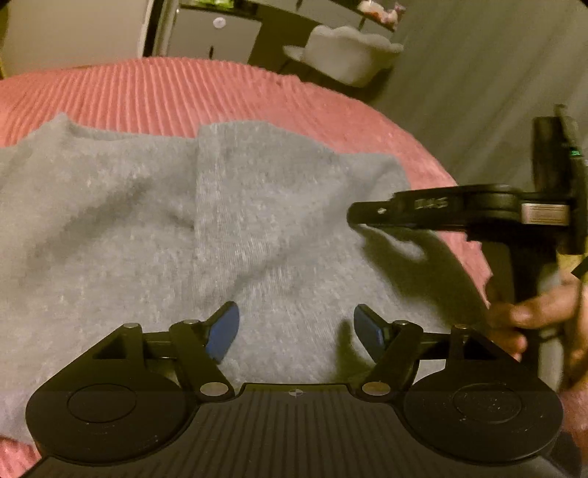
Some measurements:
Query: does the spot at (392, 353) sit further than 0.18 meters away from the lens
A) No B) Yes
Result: A
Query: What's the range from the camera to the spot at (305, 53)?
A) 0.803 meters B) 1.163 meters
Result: B
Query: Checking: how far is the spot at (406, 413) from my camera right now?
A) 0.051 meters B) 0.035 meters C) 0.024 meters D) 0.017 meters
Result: A
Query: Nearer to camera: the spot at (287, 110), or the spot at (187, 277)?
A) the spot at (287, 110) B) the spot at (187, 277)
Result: B
